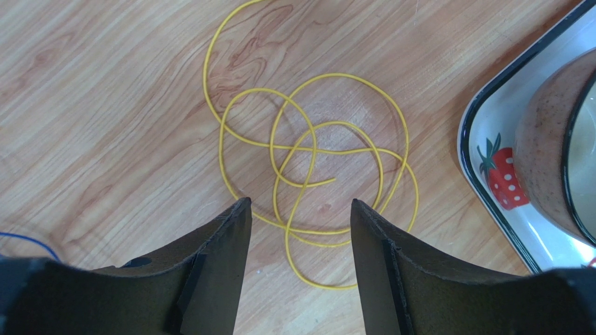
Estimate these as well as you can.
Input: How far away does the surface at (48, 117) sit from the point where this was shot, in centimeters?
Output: 17.7
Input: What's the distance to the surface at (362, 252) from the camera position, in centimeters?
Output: 11.9
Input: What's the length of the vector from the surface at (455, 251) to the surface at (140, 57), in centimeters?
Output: 25.7
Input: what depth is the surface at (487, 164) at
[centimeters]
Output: 22.0
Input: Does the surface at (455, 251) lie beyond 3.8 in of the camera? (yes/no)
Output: yes
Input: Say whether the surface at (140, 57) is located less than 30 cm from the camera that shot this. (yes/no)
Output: yes
